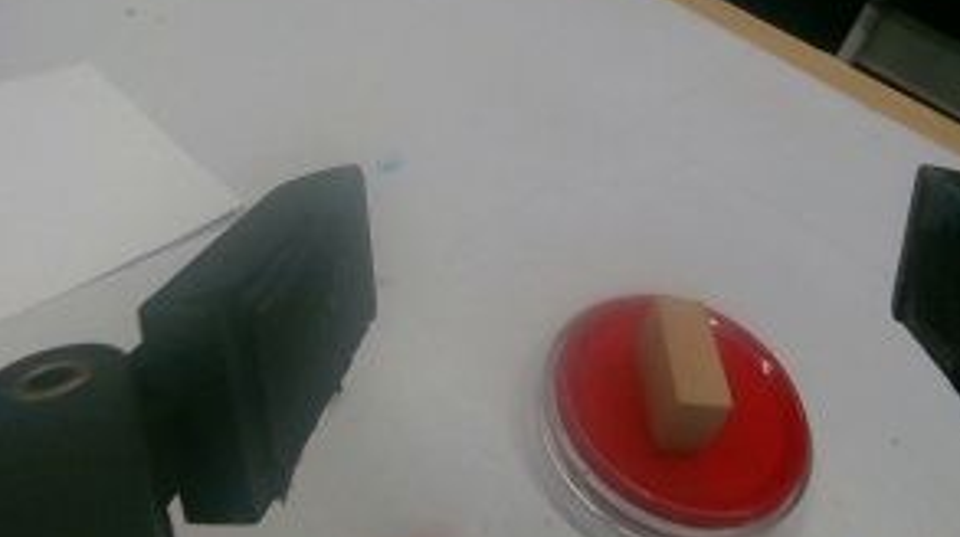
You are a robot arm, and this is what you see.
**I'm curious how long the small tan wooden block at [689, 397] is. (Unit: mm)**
39 mm

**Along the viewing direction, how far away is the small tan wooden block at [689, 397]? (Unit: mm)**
174 mm

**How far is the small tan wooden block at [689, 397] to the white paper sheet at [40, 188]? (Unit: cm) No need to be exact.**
20 cm

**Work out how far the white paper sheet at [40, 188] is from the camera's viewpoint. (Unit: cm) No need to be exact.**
22 cm

